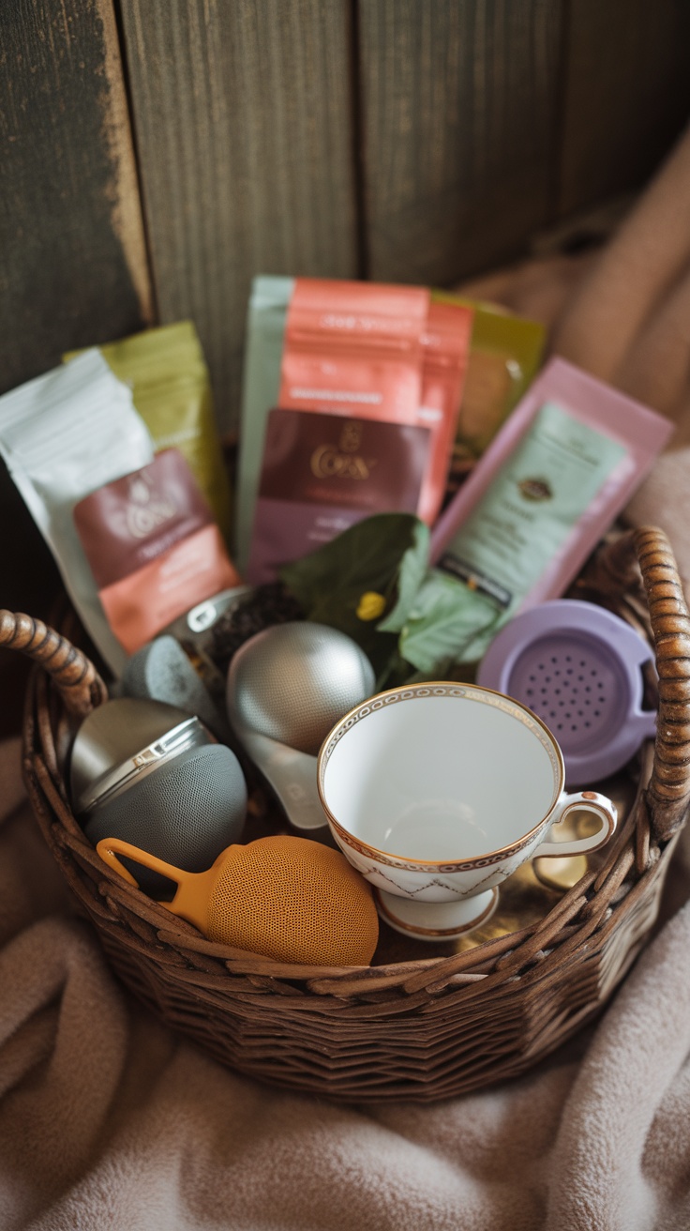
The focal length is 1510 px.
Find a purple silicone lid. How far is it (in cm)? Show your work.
Position in the image: (576, 682)
Edge pixels: (527, 611), (630, 756)
Apparent size = sqrt((630 - 527)**2 + (756 - 611)**2) = 178 px
True size ~ 7.3 cm
Depth = focal length * true size / apparent size = 1510 * 7.3 / 178 = 61.9 cm
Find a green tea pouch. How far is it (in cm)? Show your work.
Position in the image: (174, 403)
Edge pixels: (142, 332), (229, 537)
Apparent size = sqrt((229 - 142)**2 + (537 - 332)**2) = 223 px
True size ~ 10.1 cm
Depth = focal length * true size / apparent size = 1510 * 10.1 / 223 = 68.4 cm
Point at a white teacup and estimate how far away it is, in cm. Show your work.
Position in the image: (445, 800)
Edge pixels: (318, 781), (615, 825)
Apparent size = sqrt((615 - 318)**2 + (825 - 781)**2) = 300 px
True size ~ 11.4 cm
Depth = focal length * true size / apparent size = 1510 * 11.4 / 300 = 57.4 cm
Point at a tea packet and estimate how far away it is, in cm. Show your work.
Position in the image: (529, 513)
Edge pixels: (413, 663), (620, 393)
Apparent size = sqrt((620 - 413)**2 + (663 - 393)**2) = 340 px
True size ~ 15.4 cm
Depth = focal length * true size / apparent size = 1510 * 15.4 / 340 = 68.4 cm
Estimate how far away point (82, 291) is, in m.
0.667
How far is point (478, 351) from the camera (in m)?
0.735
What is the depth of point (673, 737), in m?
0.518
